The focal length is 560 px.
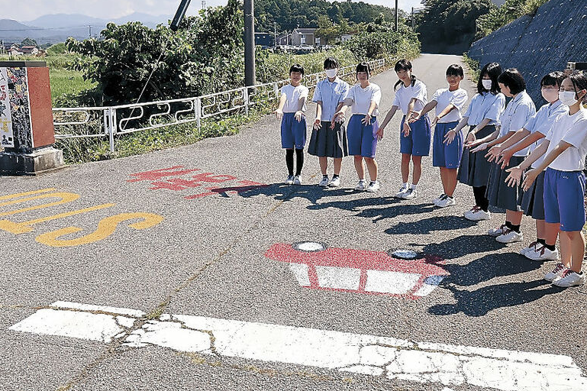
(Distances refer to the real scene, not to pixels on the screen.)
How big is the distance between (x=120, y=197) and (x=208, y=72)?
32.4 feet

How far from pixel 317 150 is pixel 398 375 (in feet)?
15.9

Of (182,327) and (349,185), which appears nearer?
(182,327)

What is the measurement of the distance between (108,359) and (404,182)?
4.92 metres

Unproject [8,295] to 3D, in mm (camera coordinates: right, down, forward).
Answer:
(-2265, 796, 4466)

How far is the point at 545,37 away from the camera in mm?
17309

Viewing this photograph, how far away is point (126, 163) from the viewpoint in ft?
32.9

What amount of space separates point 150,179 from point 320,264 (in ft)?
14.6

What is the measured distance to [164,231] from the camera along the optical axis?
6.12m

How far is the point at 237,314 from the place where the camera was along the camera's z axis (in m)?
4.15

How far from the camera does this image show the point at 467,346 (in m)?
3.70

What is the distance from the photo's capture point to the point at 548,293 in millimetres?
4482

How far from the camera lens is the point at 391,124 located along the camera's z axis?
14.4 meters

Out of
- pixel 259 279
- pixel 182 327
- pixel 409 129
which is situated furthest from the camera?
pixel 409 129

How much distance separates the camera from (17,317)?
13.4 feet

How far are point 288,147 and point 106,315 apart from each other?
14.6 ft

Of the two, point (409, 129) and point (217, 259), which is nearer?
point (217, 259)

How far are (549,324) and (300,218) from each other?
3.20m

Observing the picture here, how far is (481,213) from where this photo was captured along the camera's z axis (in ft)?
21.2

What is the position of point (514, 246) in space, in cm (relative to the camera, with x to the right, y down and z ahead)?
(223, 51, 559)

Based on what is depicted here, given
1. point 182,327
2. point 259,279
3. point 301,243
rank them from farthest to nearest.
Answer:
point 301,243 > point 259,279 > point 182,327

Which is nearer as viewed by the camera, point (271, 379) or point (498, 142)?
point (271, 379)

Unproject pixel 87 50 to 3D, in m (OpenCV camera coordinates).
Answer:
(-5.69, -4.00, 15.38)
